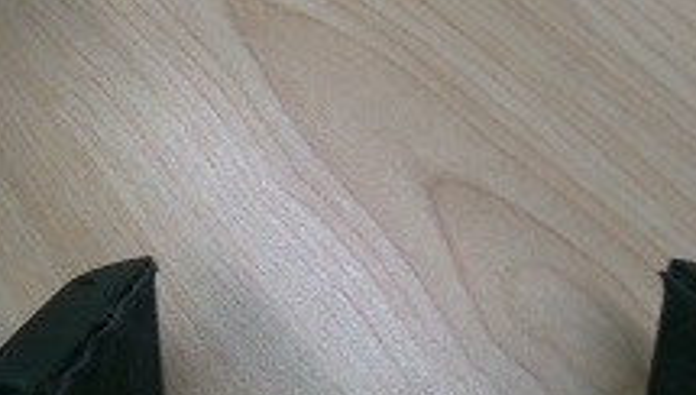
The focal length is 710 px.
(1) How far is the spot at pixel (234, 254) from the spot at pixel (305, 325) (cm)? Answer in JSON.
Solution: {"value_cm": 1.7}
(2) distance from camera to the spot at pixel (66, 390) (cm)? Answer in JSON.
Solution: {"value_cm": 6.2}
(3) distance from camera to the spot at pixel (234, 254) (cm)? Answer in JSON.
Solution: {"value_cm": 11.4}
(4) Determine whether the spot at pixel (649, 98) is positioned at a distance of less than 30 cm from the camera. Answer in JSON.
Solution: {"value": true}
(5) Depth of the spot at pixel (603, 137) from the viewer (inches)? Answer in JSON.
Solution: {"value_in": 4.9}
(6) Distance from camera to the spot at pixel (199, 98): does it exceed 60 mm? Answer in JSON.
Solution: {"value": true}
